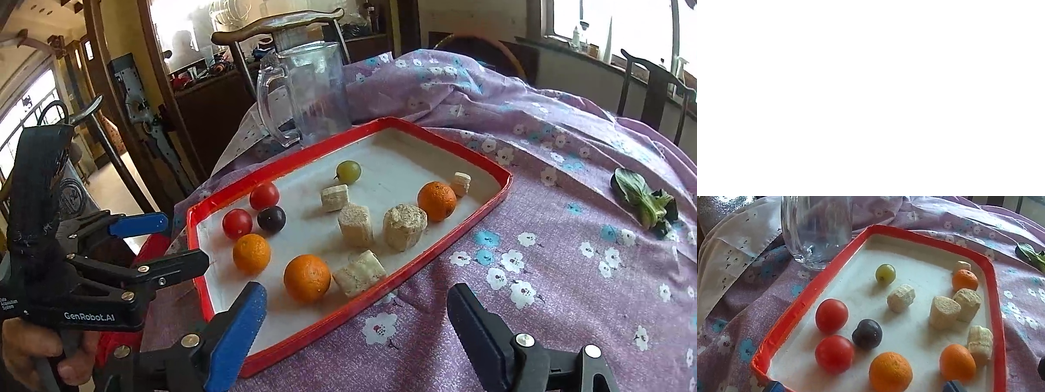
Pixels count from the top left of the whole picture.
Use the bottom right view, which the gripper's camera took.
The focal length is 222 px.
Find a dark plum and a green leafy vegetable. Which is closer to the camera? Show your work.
Dark plum: pixel (867, 333), depth ≈ 19.7 cm
Green leafy vegetable: pixel (1037, 258), depth ≈ 37.9 cm
Compare the depths: 19.7 < 37.9
Closer to the camera: dark plum
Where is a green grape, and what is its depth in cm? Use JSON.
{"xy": [885, 273], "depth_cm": 26.6}
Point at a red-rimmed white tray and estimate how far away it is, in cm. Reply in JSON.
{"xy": [994, 308], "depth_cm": 23.8}
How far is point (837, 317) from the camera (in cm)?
20.8
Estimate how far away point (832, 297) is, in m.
0.26
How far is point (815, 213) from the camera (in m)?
0.24
